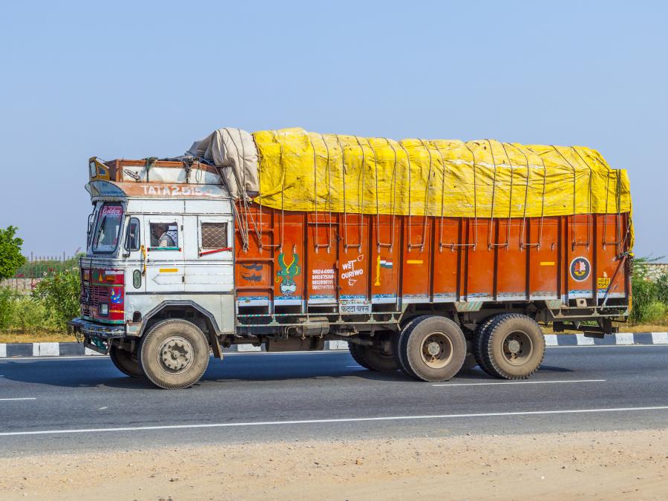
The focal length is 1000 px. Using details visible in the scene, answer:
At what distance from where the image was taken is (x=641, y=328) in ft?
74.8

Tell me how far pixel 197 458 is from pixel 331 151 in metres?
5.93

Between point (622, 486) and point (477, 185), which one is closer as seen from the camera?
point (622, 486)

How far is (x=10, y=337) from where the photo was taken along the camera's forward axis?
19.0m

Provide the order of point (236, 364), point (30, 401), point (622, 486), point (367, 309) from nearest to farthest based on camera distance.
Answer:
point (622, 486) → point (30, 401) → point (367, 309) → point (236, 364)

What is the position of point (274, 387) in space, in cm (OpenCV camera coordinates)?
(-76, 175, 1272)

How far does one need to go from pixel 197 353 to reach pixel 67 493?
568 centimetres

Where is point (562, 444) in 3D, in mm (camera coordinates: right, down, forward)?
(1960, 1672, 8646)

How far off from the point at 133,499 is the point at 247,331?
20.0 feet

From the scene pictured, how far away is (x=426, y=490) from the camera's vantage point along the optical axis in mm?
6916

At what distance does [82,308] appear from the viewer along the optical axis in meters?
13.0

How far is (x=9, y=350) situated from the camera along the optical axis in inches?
665

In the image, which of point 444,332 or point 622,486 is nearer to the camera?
point 622,486

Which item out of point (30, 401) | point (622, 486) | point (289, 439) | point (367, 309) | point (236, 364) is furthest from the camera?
point (236, 364)

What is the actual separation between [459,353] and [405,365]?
0.78 metres

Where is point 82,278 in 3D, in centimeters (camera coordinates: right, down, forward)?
(-333, 37, 1304)

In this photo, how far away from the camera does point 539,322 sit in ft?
47.6

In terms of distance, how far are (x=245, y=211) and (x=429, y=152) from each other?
274cm

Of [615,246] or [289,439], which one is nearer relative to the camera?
[289,439]

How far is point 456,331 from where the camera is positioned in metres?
13.5

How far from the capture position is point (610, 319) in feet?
47.7

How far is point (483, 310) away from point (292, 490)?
7.56 meters

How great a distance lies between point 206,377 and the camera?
13703 mm
